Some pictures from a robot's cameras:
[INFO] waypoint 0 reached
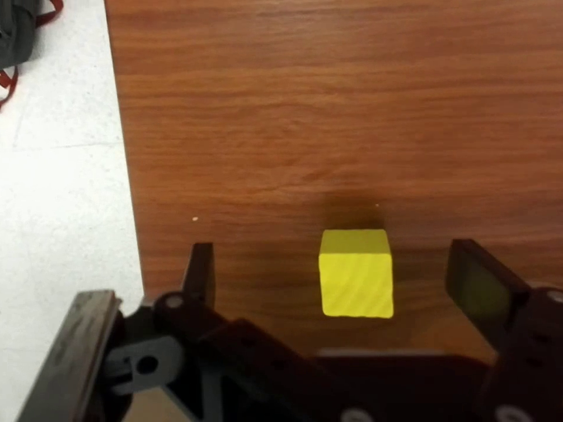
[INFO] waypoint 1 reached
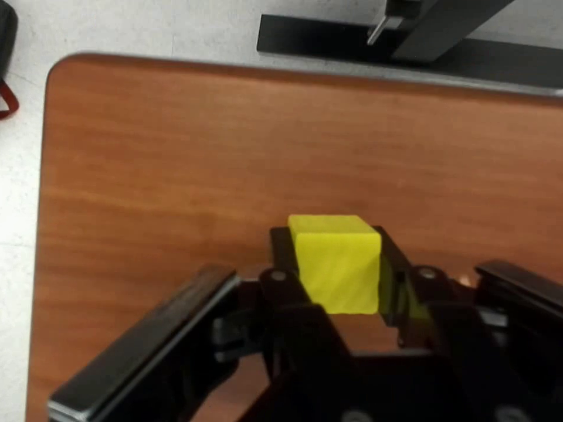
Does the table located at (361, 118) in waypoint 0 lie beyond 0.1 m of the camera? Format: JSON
{"estimate": true}
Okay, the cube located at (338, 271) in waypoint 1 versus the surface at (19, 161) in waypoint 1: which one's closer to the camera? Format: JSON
{"estimate": "cube located at (338, 271) in waypoint 1"}
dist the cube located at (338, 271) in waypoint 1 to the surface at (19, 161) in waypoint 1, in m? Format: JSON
{"estimate_m": 0.992}
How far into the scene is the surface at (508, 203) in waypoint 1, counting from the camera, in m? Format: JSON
{"estimate_m": 0.195}
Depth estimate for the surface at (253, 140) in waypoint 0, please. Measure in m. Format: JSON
{"estimate_m": 0.209}
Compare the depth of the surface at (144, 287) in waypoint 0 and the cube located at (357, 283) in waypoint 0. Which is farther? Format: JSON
{"estimate": "surface at (144, 287) in waypoint 0"}
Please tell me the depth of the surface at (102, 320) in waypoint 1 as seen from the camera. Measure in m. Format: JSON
{"estimate_m": 0.208}
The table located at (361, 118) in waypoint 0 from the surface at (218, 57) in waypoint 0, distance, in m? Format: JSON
{"estimate_m": 0.073}
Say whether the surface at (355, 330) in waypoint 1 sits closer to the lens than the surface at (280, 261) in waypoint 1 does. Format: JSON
{"estimate": false}
